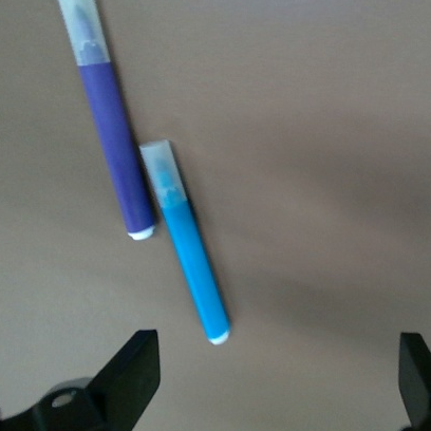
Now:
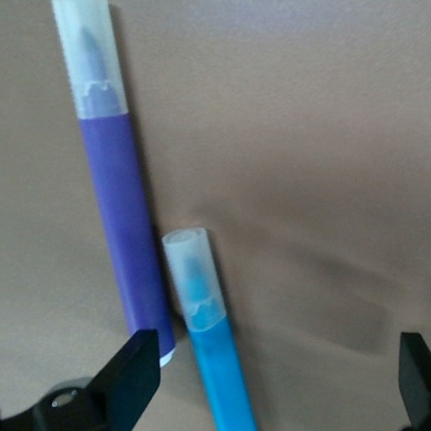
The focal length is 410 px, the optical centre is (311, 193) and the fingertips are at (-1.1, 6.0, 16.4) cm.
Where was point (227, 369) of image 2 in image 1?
[191, 240]
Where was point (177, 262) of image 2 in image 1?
[150, 160]
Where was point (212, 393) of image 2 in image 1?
[182, 257]
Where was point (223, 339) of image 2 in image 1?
[186, 216]
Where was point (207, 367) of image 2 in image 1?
[176, 235]
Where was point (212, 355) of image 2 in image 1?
[179, 226]
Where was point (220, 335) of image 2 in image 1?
[183, 212]
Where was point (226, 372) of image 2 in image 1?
[191, 242]
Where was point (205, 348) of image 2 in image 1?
[173, 220]
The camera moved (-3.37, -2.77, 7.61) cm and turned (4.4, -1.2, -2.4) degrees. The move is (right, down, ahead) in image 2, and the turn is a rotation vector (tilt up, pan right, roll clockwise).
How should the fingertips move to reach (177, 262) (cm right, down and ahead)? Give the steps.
Same point in image 1: (150, 160)
Lens distortion: small
Without the rotation = (150, 160) rotated by (-4.4, 1.2, 2.4) degrees = (161, 185)
Parallax in y = 185 - 262 = -77 px
Pixels from centre = 185 - 193 = -8 px
Depth = (focal length · move down - pixels from centre · move ahead) / parallax = (410 · (-2.77) - (-8) · 7.61) / (-77) = (-1135.7 - (-60.88)) / (-77) = -1074.82 / (-77) = 14.0 cm
Right of the camera = (x - centre x) · depth / focal length = (177 - 311) · 14.0 / 410 = -4.6 cm
Down from the camera = (y - centre y) · depth / focal length = (262 - 193) · 14.0 / 410 = 2.4 cm
From the fingertips = (right, down, depth) - fingertips = (-4.6, 2.4, 14.0) - (-1.1, 6.0, 16.4) = (-3.5, -3.6, -2.4) cm
Would closing now pinch that exact spot? no
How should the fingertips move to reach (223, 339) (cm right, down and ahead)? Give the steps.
Same point in image 1: (186, 216)
Lens distortion: small
Without the rotation = (186, 216) rotated by (-4.4, 1.2, 2.4) degrees = (193, 242)
Parallax in y = 242 - 339 = -97 px
Pixels from centre = 242 - 193 = 49 px
Depth = (focal length · move down - pixels from centre · move ahead) / parallax = (410 · (-2.77) - 49 · 7.61) / (-97) = (-1135.7 - 372.89) / (-97) = -1508.59 / (-97) = 15.6 cm
Right of the camera = (x - centre x) · depth / focal length = (223 - 311) · 15.6 / 410 = -3.3 cm
Down from the camera = (y - centre y) · depth / focal length = (339 - 193) · 15.6 / 410 = 5.6 cm
From the fingertips = (right, down, depth) - fingertips = (-3.3, 5.6, 15.6) - (-1.1, 6.0, 16.4) = (-2.2, -0.4, -0.8) cm
Would closing now pinch that exact spot? maybe
